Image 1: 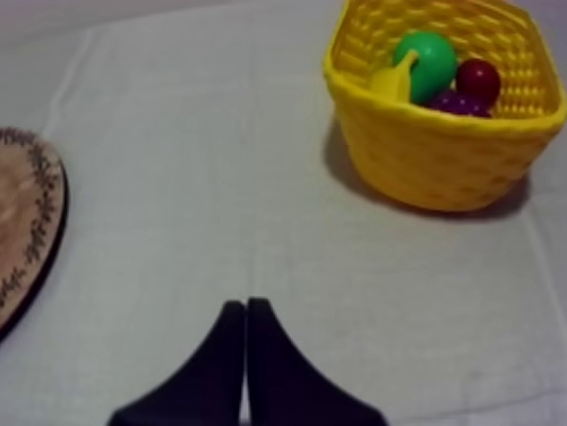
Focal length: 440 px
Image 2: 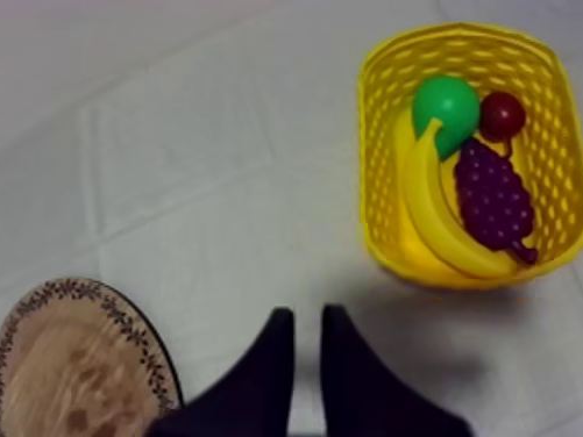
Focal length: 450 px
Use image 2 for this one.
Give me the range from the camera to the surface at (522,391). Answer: ~340mm
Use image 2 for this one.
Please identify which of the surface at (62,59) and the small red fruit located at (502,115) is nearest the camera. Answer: the small red fruit located at (502,115)
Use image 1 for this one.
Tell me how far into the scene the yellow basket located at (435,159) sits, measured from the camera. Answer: ~275mm
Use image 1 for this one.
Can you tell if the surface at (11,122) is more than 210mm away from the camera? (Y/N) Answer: Y
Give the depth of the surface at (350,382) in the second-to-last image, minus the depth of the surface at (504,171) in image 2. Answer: -108mm
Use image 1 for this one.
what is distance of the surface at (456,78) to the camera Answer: ~394mm
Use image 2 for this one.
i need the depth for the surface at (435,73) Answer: ~399mm
